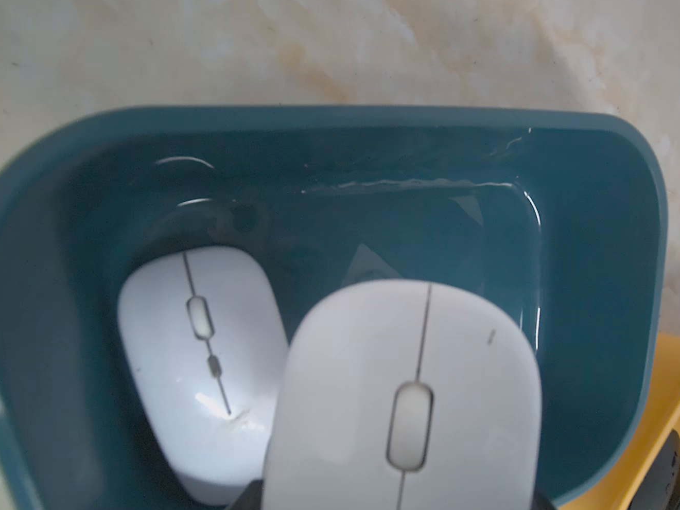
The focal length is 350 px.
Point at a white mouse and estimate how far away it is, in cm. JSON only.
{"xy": [401, 456], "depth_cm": 7.0}
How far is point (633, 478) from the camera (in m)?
0.19
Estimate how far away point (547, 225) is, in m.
0.20
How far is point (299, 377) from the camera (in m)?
0.07
